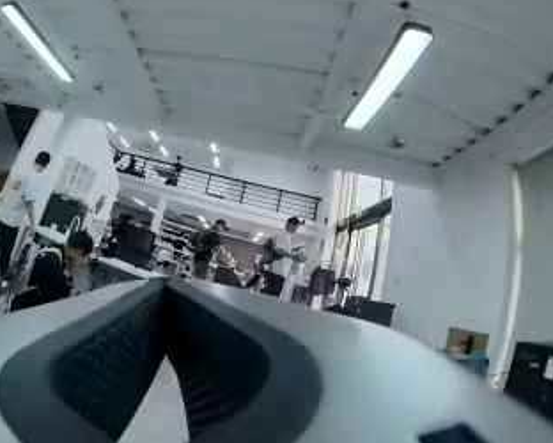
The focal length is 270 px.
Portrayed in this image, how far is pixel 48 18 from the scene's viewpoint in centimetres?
146.9

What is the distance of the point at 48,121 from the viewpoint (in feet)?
9.925

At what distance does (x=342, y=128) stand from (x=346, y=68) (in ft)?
3.794

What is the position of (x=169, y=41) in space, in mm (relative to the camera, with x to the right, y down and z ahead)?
(-875, -1622, 1921)

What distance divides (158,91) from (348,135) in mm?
2414

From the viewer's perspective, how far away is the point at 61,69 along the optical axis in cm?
186.1

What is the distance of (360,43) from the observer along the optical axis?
184.0cm

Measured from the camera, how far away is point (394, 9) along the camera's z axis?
58.88 inches

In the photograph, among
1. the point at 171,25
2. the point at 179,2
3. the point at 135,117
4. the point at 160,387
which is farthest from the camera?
the point at 135,117

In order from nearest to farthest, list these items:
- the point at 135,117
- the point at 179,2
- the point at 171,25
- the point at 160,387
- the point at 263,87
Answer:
the point at 179,2
the point at 171,25
the point at 160,387
the point at 263,87
the point at 135,117

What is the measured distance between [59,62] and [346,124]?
2964 mm

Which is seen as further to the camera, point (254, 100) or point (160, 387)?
point (254, 100)

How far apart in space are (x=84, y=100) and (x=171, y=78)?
1825 millimetres

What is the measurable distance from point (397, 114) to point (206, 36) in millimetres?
2057

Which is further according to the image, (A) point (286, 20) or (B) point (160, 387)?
(B) point (160, 387)

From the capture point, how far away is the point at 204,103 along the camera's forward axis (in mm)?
2979

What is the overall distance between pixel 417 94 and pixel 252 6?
5.572 ft

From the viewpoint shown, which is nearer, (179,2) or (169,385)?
(179,2)

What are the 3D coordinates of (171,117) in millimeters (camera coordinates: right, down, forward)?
(-1411, -1429, 3327)

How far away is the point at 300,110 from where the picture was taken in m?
2.773

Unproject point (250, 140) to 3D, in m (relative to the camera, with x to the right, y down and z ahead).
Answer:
(-0.303, -1.049, 3.469)

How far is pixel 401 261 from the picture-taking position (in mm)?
4430

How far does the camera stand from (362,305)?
3766mm
